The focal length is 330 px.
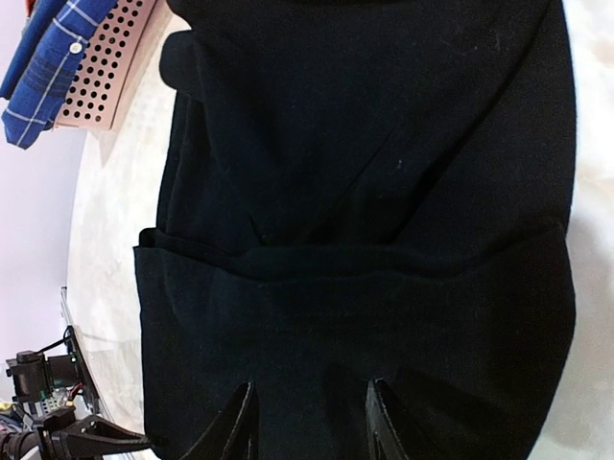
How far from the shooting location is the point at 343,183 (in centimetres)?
12.2

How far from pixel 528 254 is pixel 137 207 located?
31.3 cm

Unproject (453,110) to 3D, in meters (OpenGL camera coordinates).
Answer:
(0.049, 0.040, -0.098)

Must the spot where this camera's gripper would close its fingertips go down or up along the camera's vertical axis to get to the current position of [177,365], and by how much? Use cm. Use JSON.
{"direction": "down", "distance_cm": 4.0}

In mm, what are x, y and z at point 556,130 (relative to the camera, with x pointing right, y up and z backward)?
(81, 32, -83)

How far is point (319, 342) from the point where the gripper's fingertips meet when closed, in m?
0.036

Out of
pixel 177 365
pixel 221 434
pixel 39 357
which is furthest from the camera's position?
pixel 39 357

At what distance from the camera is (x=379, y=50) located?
11.1cm

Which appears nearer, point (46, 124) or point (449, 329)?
point (449, 329)

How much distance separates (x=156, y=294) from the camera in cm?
20.2

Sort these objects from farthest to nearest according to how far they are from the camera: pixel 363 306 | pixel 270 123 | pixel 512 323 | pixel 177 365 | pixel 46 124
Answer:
pixel 46 124
pixel 177 365
pixel 270 123
pixel 363 306
pixel 512 323

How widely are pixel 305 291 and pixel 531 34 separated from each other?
12.8 cm

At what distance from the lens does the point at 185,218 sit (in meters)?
0.195

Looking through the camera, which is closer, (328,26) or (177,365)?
(328,26)

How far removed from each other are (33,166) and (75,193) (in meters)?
0.108

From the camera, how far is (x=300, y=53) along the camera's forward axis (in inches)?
5.27

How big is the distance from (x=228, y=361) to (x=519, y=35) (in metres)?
0.196

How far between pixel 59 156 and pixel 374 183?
2.075ft

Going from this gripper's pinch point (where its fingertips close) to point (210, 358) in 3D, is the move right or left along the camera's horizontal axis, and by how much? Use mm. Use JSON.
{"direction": "left", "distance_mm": 57}

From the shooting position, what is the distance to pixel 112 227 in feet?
1.112

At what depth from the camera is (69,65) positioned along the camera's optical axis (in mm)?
249

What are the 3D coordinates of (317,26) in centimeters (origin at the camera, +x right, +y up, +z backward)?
(0.4, 9.1, -12.8)

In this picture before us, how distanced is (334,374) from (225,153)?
11.0cm

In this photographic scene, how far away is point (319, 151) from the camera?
128 mm

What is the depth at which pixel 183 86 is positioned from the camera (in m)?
0.166

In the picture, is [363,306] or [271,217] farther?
[271,217]

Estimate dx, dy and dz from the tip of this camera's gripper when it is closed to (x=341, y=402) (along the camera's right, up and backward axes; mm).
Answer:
(12, -20, -30)
